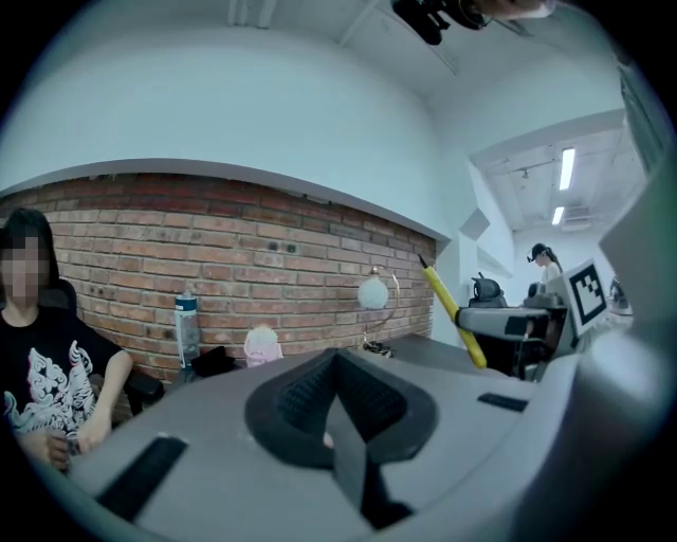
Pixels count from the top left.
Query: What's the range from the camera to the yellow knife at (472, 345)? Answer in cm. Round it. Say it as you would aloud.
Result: Fifteen centimetres
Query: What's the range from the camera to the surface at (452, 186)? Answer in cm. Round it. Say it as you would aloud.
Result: Ninety-eight centimetres
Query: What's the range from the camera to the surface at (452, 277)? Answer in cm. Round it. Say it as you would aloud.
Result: Ninety-nine centimetres
